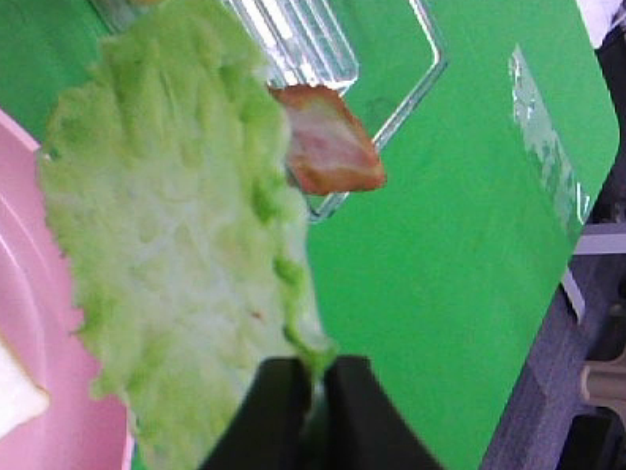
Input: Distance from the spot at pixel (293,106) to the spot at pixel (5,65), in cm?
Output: 9.7cm
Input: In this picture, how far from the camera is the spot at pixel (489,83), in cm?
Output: 49.9cm
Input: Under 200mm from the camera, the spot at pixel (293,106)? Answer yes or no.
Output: no
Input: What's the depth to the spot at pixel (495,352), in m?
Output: 0.484m
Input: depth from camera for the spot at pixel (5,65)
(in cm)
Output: 26.0cm
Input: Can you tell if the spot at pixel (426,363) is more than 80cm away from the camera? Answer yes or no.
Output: no
